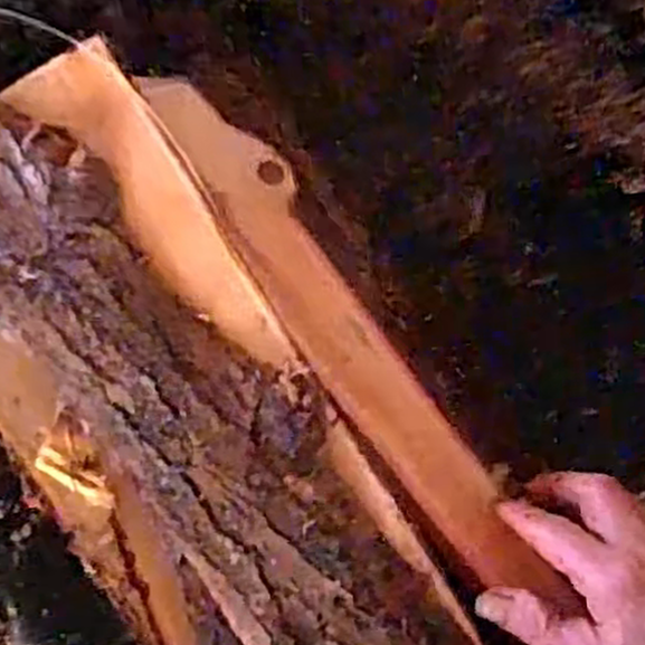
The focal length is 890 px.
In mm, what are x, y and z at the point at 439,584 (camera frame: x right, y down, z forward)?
(55, 124, 404)

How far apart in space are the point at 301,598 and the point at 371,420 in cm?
9.6

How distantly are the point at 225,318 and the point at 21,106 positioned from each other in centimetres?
14.9

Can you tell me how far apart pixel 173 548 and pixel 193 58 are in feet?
1.272

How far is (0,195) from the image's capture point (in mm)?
478

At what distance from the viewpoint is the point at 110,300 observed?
1.496ft

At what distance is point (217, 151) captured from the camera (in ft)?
1.702

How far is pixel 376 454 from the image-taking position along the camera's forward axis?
1.421 ft

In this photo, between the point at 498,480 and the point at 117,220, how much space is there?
0.230 m

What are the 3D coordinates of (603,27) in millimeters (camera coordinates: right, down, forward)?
(189, -191, 623)

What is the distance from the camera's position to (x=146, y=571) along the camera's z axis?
0.450m

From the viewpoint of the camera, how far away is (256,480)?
42.0 centimetres

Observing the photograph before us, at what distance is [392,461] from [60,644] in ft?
0.741

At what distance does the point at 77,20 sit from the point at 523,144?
0.312 meters

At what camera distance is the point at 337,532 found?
411mm

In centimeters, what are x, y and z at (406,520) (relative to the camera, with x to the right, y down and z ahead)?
(4.0, 9.6, 41.9)

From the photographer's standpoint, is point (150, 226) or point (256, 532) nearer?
point (256, 532)

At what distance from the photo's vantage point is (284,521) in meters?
0.413

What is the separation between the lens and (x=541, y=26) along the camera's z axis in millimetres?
631
